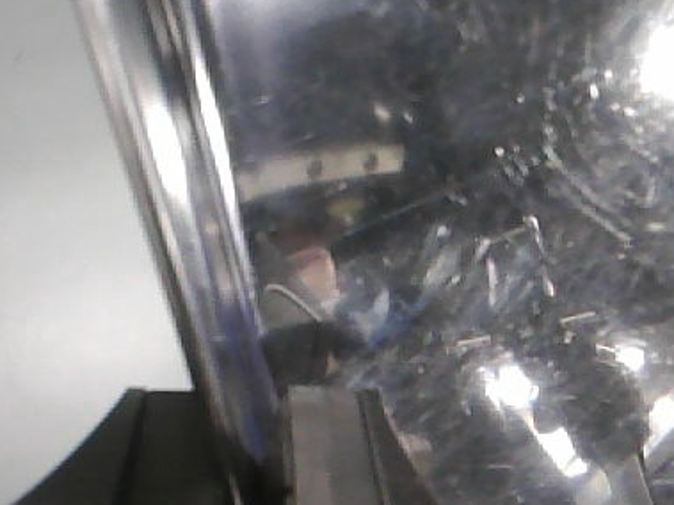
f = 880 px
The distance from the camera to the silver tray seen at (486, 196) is 7 inches.
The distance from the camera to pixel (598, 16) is 7 inches.
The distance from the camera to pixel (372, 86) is 6 inches.
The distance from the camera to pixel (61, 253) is 42 inches.
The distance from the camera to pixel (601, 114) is 7 inches.
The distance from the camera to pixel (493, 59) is 6 inches.
